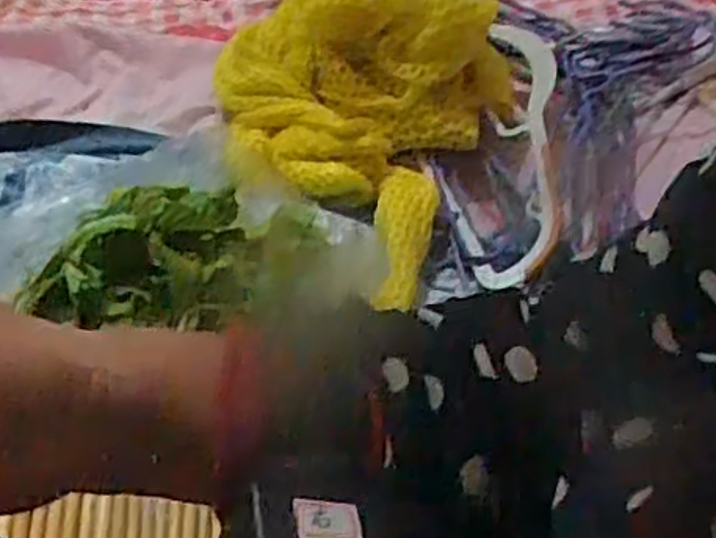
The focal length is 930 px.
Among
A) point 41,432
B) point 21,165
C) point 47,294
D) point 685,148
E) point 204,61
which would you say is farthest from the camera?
point 204,61

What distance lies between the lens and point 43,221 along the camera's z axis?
62.6 centimetres

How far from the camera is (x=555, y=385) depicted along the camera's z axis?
334 millimetres

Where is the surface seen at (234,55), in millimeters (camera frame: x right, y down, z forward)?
(-100, -172, 743)

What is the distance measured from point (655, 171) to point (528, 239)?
0.143 meters

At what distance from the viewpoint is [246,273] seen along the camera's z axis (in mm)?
549

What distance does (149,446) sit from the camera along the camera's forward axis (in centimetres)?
30.9

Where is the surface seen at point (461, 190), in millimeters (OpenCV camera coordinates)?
(79, -60, 716)

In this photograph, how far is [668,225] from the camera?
305 millimetres

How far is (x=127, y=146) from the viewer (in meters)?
0.731

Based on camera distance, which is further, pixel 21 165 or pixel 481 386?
pixel 21 165

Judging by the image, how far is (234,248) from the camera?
551 millimetres

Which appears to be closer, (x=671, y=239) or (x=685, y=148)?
(x=671, y=239)

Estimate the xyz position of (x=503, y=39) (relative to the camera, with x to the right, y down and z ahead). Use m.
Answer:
(0.118, -0.185, 0.752)

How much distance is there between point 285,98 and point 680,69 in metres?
0.342

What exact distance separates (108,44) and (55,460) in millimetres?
605

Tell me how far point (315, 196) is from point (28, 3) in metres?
0.431

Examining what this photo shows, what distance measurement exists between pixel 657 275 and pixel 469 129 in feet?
1.369

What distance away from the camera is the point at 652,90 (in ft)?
2.574

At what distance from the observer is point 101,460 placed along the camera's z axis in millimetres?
305

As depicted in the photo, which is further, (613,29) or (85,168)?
(613,29)

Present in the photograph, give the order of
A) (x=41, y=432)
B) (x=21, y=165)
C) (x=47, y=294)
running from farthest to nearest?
(x=21, y=165)
(x=47, y=294)
(x=41, y=432)

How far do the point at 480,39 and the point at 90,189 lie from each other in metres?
0.318
